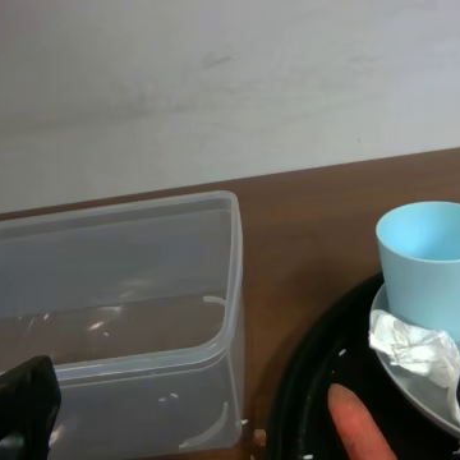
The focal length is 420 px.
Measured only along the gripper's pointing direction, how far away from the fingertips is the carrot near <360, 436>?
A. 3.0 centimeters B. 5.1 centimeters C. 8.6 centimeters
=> C
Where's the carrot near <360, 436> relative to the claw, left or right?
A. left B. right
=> B
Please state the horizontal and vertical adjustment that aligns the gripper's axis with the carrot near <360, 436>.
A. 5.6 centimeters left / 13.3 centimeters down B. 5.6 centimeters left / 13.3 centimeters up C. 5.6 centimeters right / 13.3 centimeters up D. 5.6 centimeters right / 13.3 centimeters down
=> D
